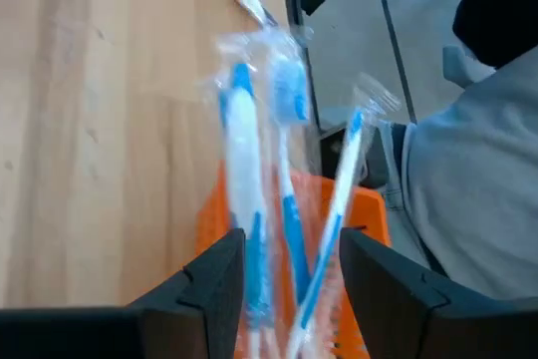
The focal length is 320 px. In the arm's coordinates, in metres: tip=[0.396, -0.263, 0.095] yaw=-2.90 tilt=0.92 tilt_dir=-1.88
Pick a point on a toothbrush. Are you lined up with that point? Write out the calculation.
Toothbrush: pixel (248, 204)
Spot straight below the gripper: (185, 270)
Error right in the image ≈ -0.002 m
Error up in the image ≈ 0.019 m
Image right, in the arm's axes = (cos(yaw), sin(yaw)) = (cos(-2.90), sin(-2.90)) = (-0.971, -0.239)
Image up, in the arm's axes = (-sin(yaw), cos(yaw)) = (0.239, -0.971)
Move = error right × image right + error up × image up = -0.002 × (-0.971, -0.239) + 0.019 × (0.239, -0.971) = (0.006, -0.018) m
Target = tip + move = (0.396, -0.263) + (0.006, -0.018) = (0.402, -0.281) m
Distance to move = √(0.006² + (-0.018)²) = 0.019 m
Lined up (within 0.02 m)? 0.019 < 0.02, so yes
